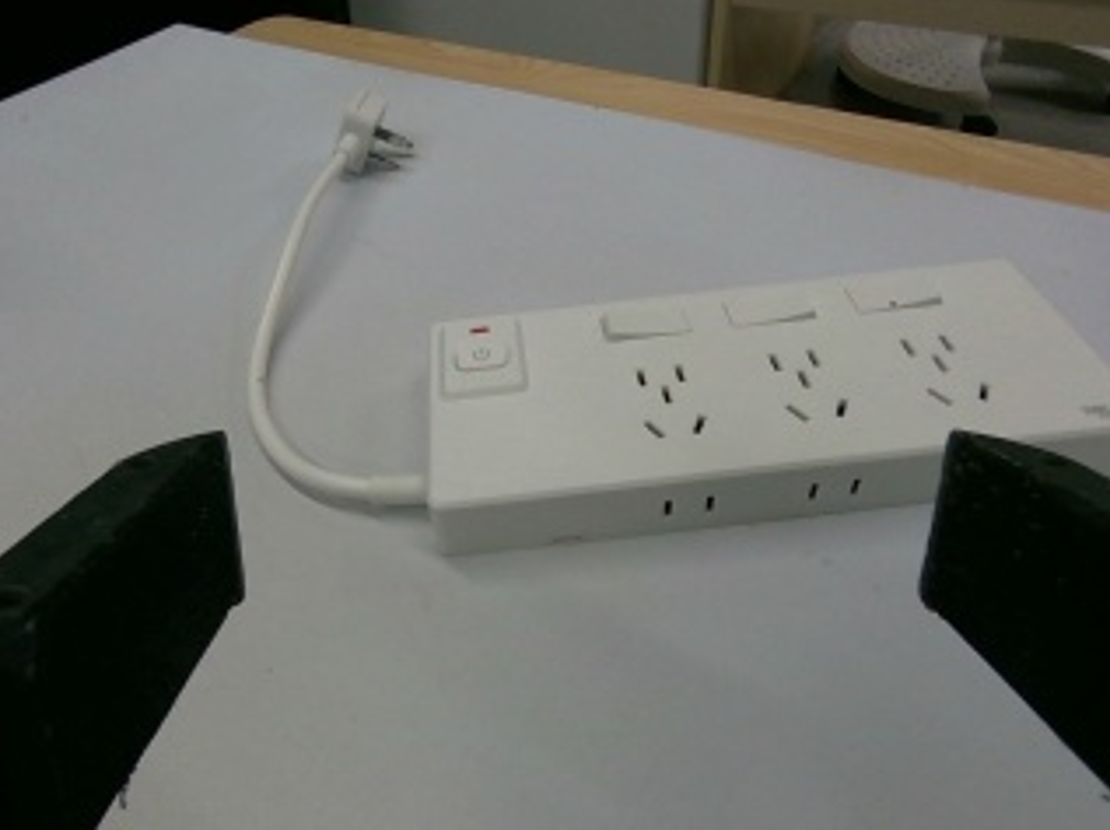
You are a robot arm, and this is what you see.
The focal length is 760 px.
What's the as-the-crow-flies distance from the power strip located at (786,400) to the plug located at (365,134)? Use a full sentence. As the crow flies, the power strip located at (786,400) to the plug located at (365,134) is 266 mm.
